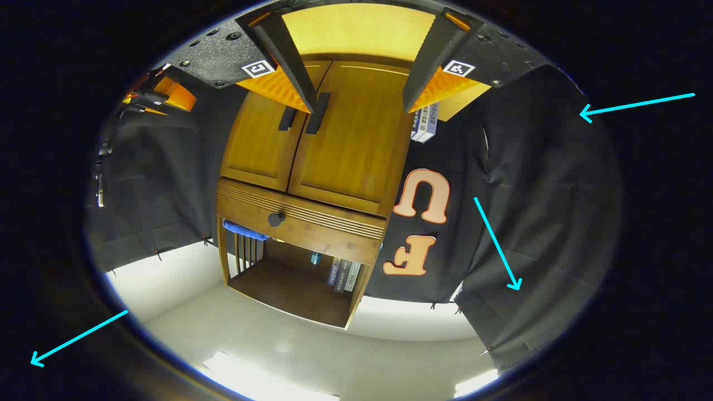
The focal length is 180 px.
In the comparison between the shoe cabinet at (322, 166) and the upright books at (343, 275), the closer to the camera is the shoe cabinet.
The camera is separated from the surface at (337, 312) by 64.7 centimetres.
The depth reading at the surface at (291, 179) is 45.7 centimetres.
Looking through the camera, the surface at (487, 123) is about 78.9 centimetres away.
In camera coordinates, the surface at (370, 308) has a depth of 107.9 centimetres.
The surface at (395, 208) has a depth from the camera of 94.5 centimetres.
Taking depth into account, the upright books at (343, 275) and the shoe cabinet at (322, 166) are 50.4 centimetres apart.
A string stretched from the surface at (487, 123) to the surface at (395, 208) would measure 84.6 centimetres.
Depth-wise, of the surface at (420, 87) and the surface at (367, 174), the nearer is the surface at (420, 87).
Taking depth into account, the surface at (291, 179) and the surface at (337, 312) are 68.2 centimetres apart.
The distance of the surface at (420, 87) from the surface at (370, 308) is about 141.6 centimetres.
